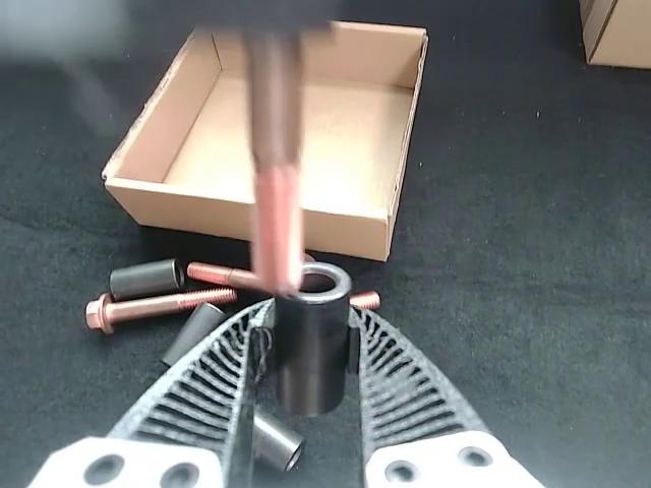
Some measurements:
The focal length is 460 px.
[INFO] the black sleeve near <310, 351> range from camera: 0.117 metres.
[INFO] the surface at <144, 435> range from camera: 0.082 metres.
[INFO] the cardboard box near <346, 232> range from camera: 0.237 metres.
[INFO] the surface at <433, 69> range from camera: 0.345 metres.
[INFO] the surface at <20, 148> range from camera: 0.323 metres.
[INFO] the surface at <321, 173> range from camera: 0.297 metres.
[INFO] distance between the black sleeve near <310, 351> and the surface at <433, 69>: 0.289 metres.
